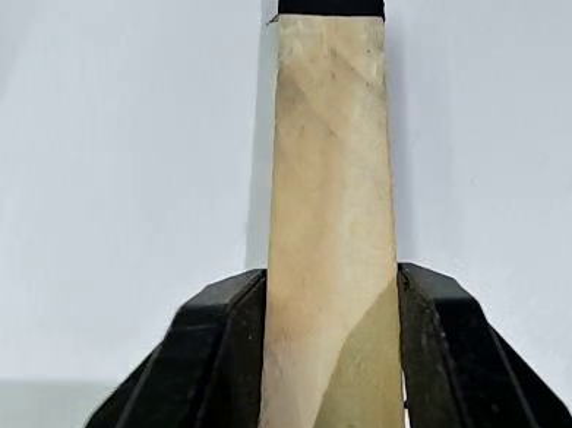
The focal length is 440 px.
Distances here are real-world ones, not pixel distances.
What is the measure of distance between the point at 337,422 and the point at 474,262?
60 mm

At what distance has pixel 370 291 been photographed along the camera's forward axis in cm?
9.2

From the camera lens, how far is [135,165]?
0.417 feet

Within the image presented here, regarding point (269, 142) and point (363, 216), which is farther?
point (269, 142)

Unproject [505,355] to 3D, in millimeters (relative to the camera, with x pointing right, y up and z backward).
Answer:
(32, -21, -61)

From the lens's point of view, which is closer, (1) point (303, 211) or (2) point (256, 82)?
(1) point (303, 211)

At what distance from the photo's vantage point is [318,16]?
121mm

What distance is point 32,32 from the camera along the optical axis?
14.8cm

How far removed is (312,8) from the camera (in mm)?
122

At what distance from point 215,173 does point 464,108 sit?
0.256 feet

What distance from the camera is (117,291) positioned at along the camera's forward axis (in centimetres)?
11.3

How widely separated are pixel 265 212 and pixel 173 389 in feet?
0.223

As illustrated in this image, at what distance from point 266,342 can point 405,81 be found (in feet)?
0.310

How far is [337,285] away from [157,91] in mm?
83

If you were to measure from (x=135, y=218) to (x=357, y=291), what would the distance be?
6.3cm

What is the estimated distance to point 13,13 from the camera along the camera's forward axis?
15.1 centimetres

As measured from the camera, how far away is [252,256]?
0.117 m

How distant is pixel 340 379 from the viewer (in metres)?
0.084

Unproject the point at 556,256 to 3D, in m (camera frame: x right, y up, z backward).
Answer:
(0.075, -0.012, -0.117)

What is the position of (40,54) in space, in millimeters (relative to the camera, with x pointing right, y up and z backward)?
(-73, 47, -145)

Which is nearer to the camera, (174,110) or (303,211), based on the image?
(303,211)
